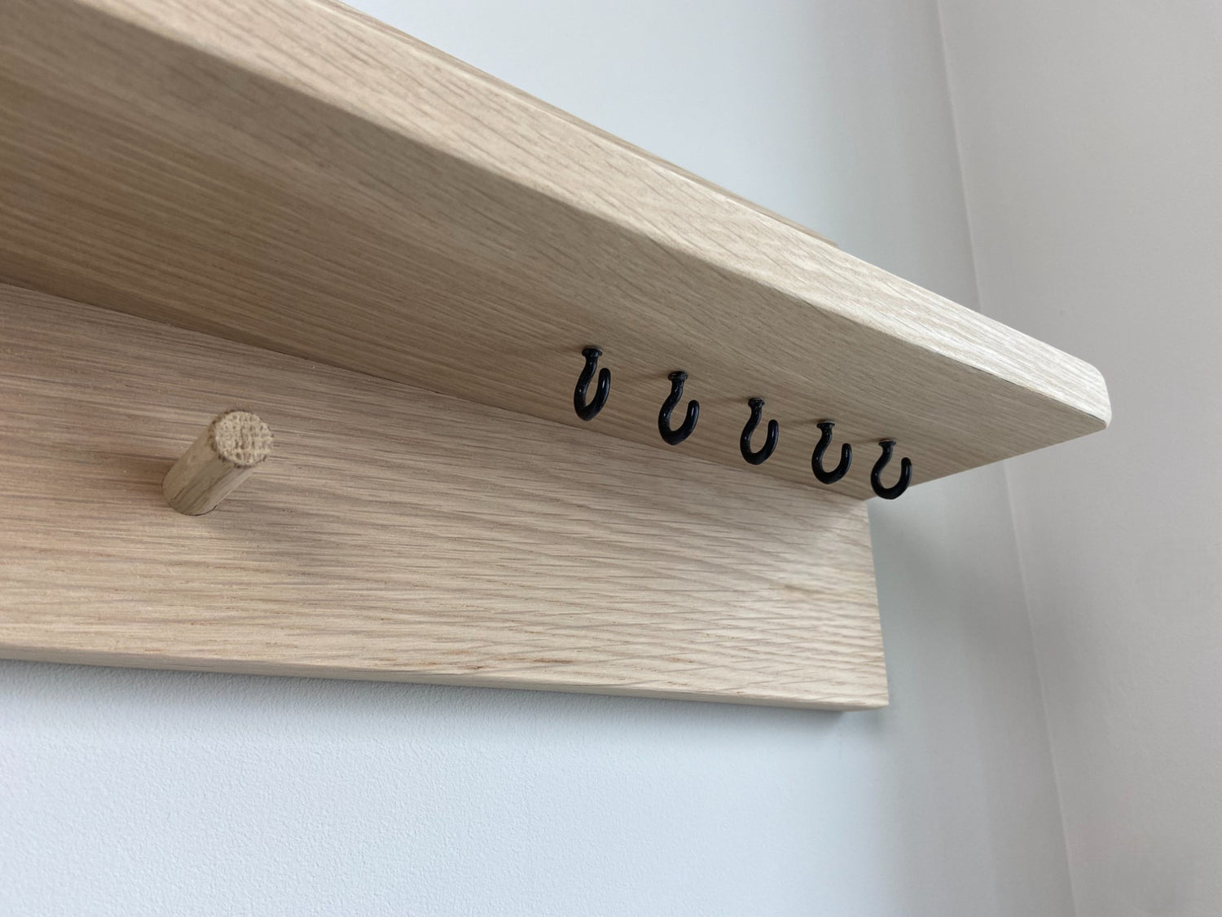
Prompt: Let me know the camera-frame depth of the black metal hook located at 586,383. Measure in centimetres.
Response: approx. 51.3cm

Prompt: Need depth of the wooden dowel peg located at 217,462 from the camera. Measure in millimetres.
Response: approx. 418mm

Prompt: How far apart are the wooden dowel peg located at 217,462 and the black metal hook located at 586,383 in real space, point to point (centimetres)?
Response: approx. 14.7cm

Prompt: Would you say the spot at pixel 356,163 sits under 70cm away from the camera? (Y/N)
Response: Y

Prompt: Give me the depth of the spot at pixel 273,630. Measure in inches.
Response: approx. 19.0in

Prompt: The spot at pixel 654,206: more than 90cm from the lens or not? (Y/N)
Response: N

